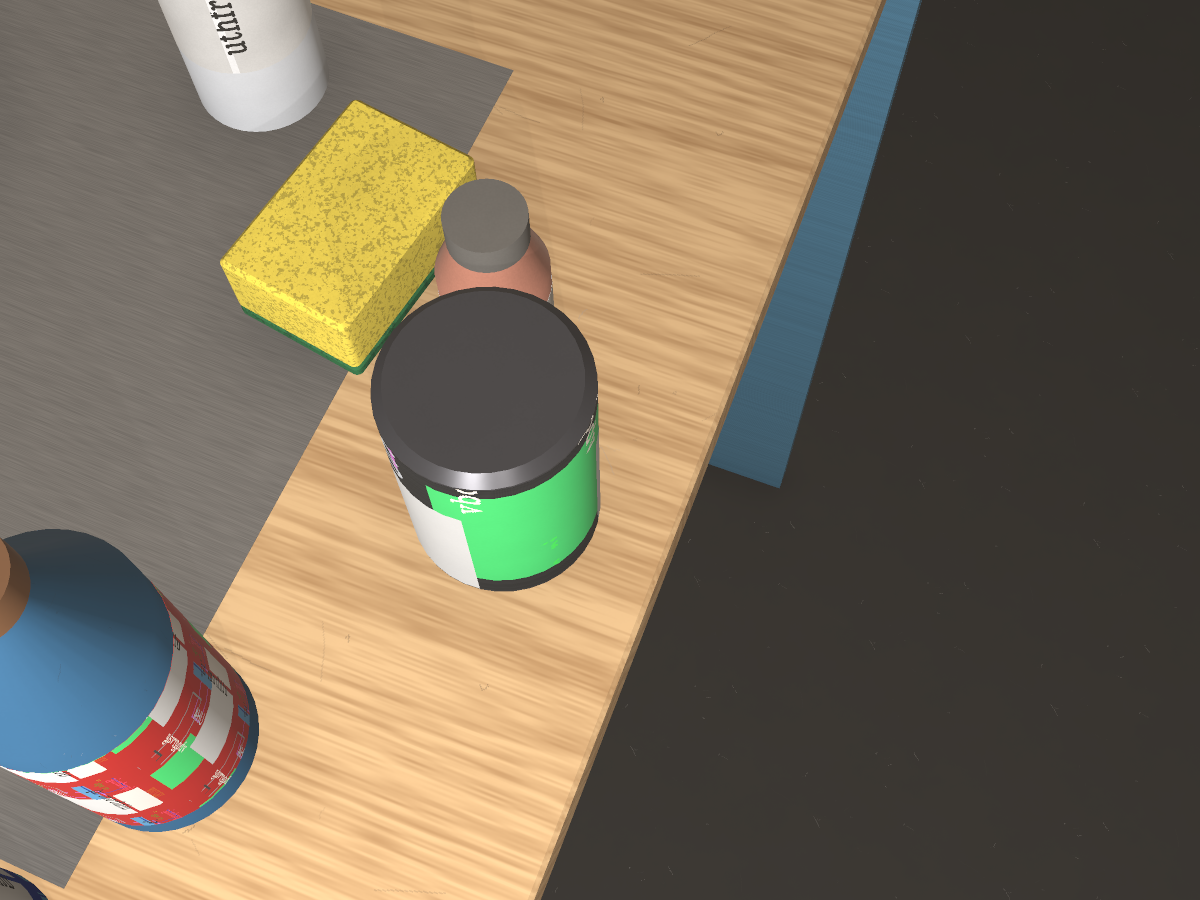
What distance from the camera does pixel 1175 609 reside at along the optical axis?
4.703 ft

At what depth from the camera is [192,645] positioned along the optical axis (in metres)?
0.436

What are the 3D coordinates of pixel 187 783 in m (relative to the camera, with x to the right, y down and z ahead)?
(-0.137, 0.111, 0.460)

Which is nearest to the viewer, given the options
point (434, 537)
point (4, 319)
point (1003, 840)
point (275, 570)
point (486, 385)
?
point (486, 385)

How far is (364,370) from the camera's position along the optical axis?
0.571m

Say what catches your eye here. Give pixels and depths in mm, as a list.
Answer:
- can [492, 434]: 439 mm

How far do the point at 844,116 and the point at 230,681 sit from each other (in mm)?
610

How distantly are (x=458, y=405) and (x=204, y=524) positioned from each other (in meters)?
0.156

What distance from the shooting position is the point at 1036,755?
4.507ft

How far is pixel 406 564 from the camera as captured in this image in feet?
1.766

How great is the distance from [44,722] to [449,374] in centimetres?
15.9

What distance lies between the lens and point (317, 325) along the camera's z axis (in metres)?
0.545

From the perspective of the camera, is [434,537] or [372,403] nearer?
[372,403]

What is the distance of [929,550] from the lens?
1.462 meters

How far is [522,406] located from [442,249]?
0.274 feet

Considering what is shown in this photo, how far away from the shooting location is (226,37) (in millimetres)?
565

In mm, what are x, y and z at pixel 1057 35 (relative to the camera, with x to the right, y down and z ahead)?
(573, -519, 1738)

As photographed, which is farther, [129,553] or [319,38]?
[319,38]
